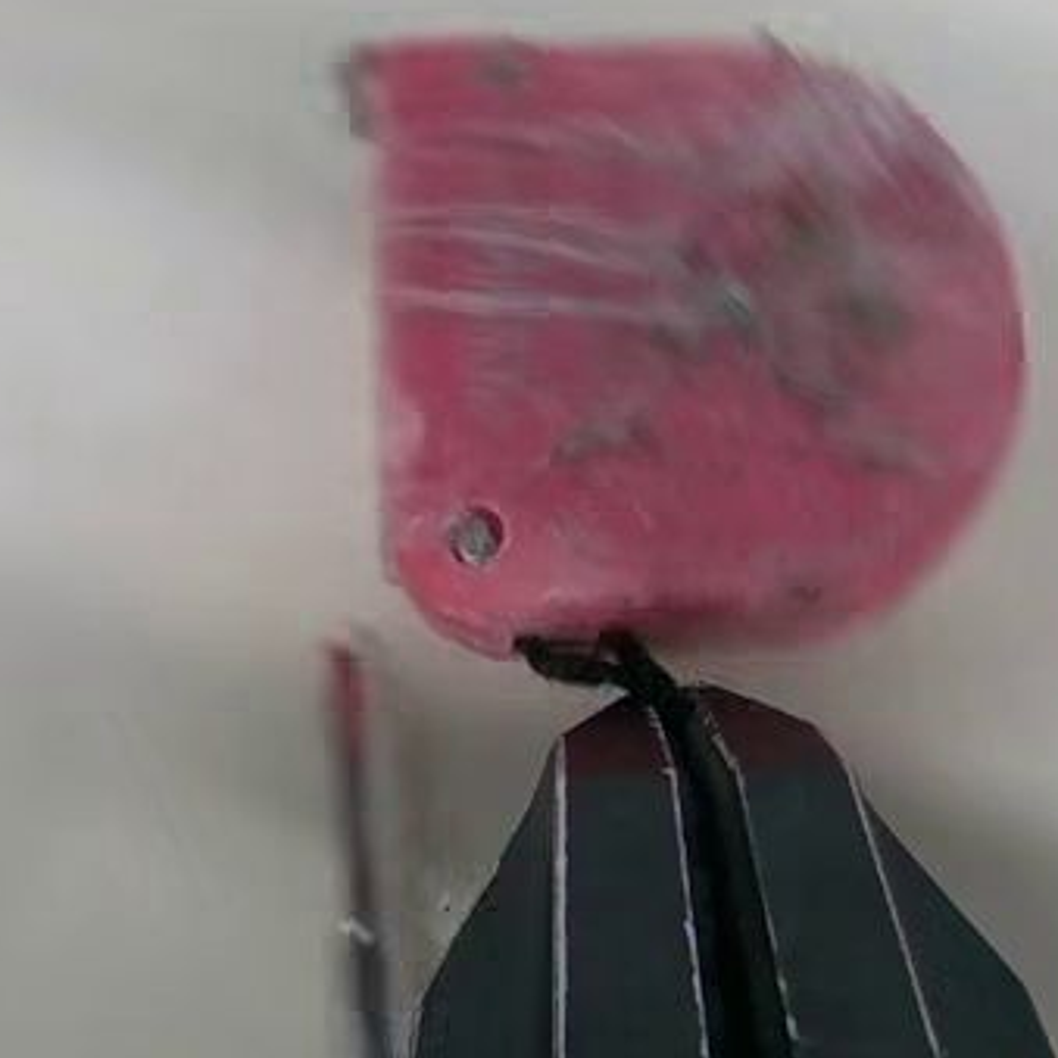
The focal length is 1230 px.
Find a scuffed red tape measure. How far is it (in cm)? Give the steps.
Pixel: (697, 304)
Opposite edges: (381, 349), (1017, 327)
Size in the image = sqrt((1017 - 381)^2 + (349 - 327)^2) = 636 px
True size ≈ 5.0 cm
Distance from the camera = focal length * true size / size in the image = 1230 * 5.0 / 636 = 9.7 cm
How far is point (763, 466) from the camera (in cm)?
9.3
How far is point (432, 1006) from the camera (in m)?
0.064
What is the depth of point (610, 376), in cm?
9.6
